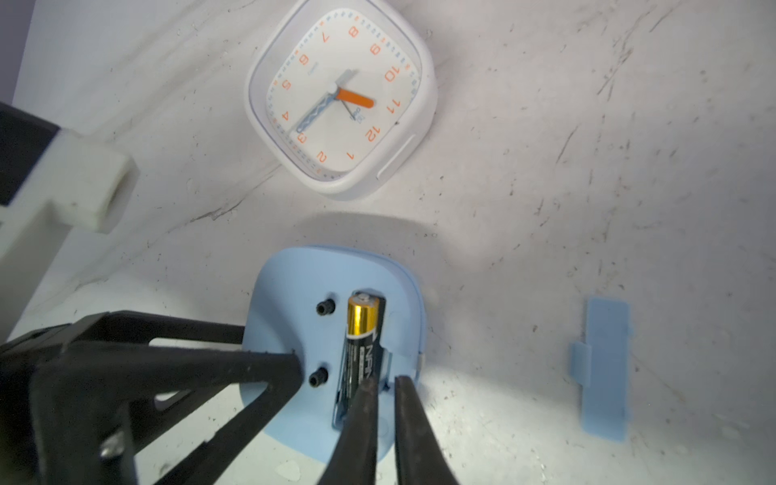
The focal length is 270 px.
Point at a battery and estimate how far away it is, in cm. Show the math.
Pixel: (362, 347)
Endpoints: (345, 348), (379, 351)
Size in pixels = √((379 - 345)² + (351 - 348)²) = 34 px
Physical size ≈ 1.5 cm
Depth = focal length · physical size / size in pixels = 270 · 1.5 / 34 = 11.9 cm
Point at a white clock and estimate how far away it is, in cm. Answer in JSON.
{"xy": [340, 86], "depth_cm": 14.7}
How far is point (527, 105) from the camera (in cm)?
14.9
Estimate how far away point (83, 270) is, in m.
0.255
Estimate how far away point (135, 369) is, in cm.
8.9
